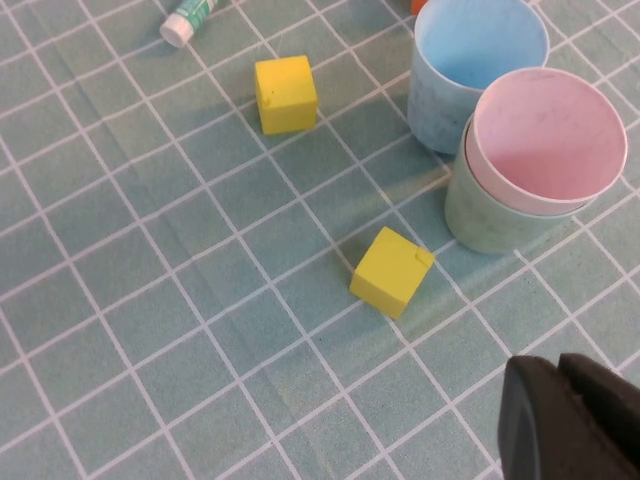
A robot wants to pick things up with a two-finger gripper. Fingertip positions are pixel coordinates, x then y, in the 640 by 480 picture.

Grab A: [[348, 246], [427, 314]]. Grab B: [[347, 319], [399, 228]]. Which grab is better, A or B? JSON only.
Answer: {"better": "A", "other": "blocked"}

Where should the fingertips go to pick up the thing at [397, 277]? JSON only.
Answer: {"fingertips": [[347, 255], [428, 305]]}

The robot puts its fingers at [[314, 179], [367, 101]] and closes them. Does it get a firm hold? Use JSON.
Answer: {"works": false, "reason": "misses"}

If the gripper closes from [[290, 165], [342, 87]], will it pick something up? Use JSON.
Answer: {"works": false, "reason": "slips"}

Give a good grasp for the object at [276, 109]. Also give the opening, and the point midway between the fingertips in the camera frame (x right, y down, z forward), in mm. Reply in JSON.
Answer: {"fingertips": [[244, 113], [327, 101]], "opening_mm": 57, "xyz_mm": [-24, -94, 415]}

